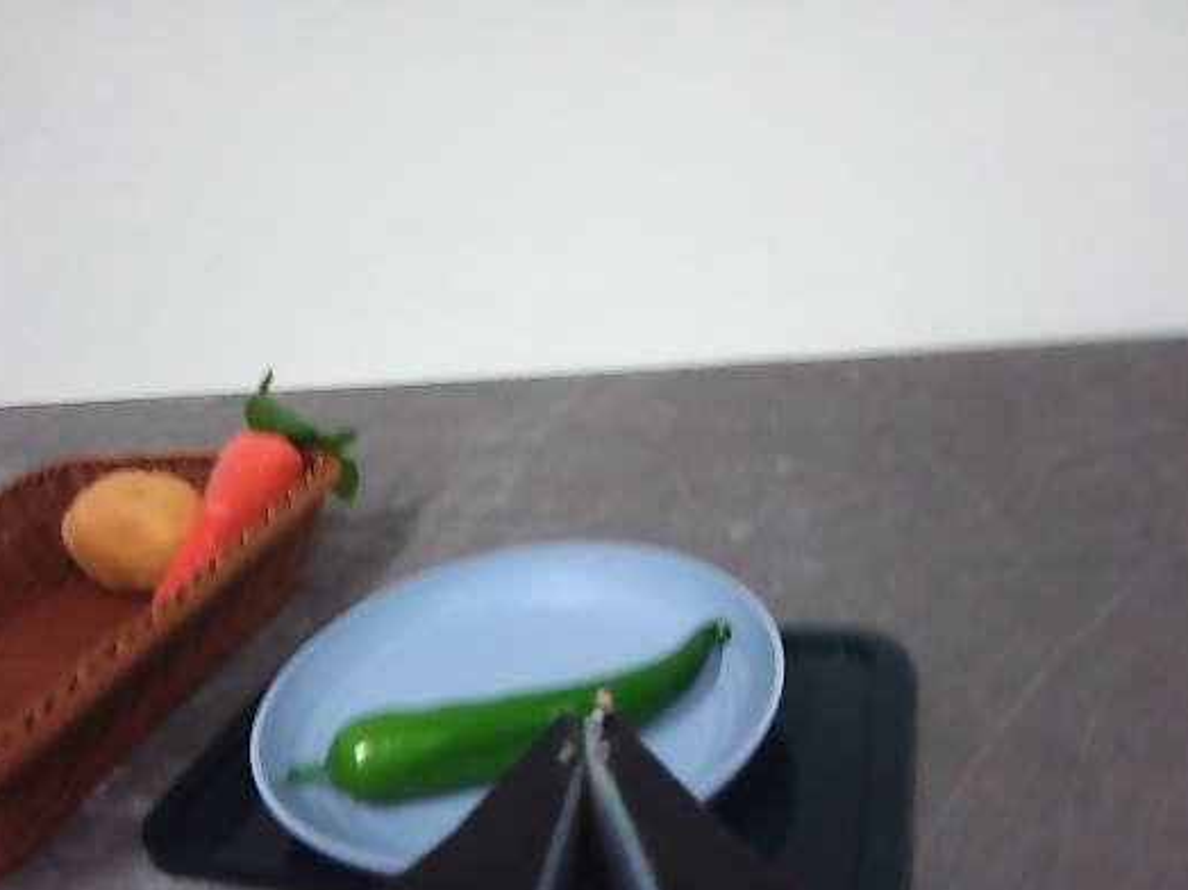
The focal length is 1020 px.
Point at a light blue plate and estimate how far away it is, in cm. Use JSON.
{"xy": [564, 611], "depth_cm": 45.9}
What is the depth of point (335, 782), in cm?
35.7
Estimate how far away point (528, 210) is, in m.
0.746
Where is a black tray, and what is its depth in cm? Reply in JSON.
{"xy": [823, 795], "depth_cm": 34.7}
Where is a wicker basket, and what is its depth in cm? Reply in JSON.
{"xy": [1, 679], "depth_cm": 47.8}
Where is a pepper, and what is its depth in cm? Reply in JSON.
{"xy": [403, 750], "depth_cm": 35.3}
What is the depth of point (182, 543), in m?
0.495
